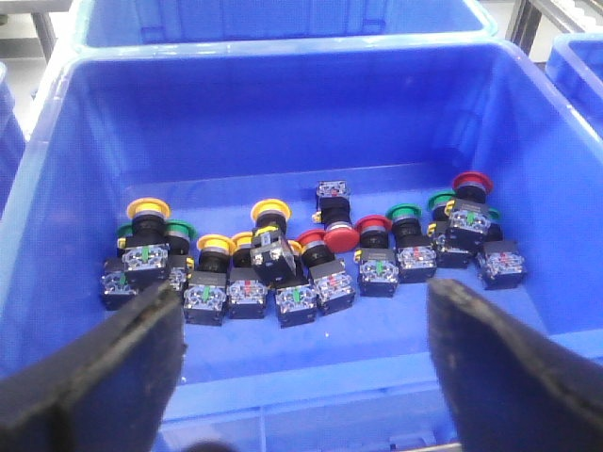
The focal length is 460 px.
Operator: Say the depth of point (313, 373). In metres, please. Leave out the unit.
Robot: 0.234
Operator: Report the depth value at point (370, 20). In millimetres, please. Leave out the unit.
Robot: 749
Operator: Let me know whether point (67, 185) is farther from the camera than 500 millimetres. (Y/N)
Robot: N
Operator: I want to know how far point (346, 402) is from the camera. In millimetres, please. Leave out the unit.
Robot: 252
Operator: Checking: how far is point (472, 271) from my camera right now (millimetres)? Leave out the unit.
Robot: 467
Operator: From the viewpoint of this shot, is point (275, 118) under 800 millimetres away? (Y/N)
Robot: Y
